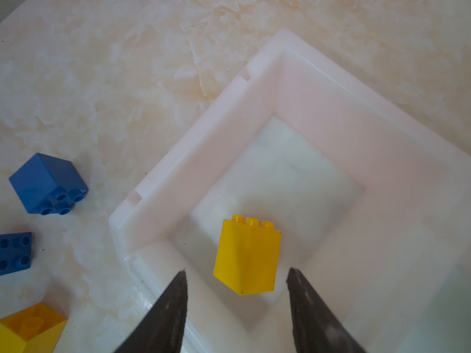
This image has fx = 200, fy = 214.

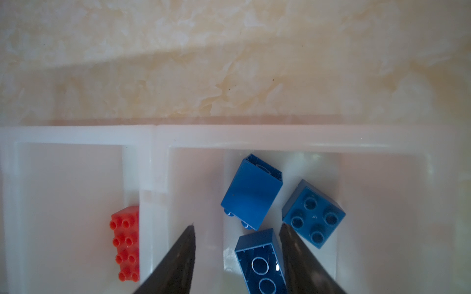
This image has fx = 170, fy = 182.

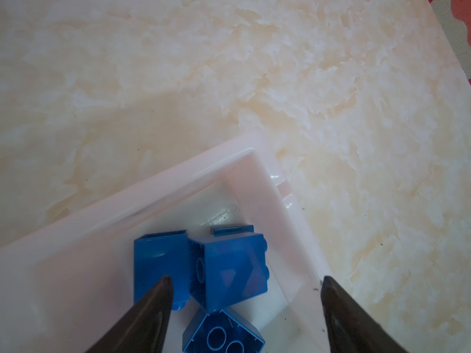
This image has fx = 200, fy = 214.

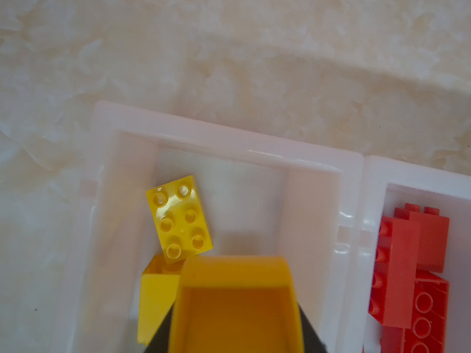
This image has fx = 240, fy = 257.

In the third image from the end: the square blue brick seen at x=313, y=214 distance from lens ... 12.1 cm
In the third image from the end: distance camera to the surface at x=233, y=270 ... 15.8 cm
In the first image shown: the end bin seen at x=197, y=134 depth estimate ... 10.9 cm
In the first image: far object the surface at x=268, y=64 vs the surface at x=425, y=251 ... the surface at x=268, y=64
